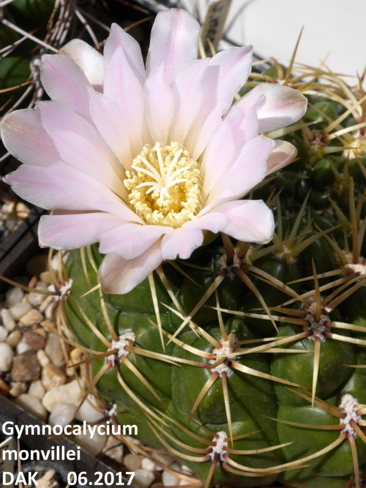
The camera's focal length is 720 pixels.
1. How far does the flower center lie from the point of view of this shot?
166 millimetres
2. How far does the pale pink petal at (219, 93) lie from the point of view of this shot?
152 millimetres
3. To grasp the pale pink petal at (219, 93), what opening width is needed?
11 millimetres
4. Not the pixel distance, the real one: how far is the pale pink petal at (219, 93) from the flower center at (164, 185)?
26 millimetres
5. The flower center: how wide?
20 millimetres
